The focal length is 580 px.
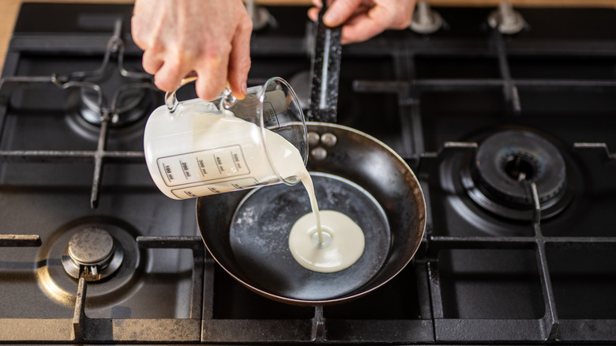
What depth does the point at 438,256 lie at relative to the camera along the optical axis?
826 mm

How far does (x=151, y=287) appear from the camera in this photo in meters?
0.78

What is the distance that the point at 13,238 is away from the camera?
2.43ft

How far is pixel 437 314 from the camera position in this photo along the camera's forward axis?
2.43 feet

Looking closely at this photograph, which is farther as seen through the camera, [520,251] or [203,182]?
[520,251]

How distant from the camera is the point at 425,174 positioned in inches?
34.2

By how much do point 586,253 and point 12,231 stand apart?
822 mm

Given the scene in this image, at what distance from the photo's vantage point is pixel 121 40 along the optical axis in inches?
38.7

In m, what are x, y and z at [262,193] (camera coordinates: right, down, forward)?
(-0.07, 0.03, 0.88)

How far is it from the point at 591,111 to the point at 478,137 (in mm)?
222

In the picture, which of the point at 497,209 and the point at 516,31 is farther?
the point at 516,31

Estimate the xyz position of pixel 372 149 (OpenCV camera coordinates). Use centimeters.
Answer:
(10, -3, 87)

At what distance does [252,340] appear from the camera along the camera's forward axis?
0.72m

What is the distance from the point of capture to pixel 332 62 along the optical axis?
0.88 metres

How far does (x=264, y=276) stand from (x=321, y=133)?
23cm

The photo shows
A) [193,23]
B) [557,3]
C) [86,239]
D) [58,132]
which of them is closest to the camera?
[193,23]

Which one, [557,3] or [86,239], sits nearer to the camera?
[86,239]

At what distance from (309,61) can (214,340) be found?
52cm

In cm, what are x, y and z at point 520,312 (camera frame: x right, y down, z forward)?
(29, 19, 78)

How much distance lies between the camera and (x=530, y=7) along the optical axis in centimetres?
110

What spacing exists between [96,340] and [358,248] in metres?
0.36

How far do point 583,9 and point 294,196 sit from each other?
2.21ft

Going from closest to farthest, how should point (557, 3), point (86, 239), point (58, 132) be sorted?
point (86, 239) → point (58, 132) → point (557, 3)
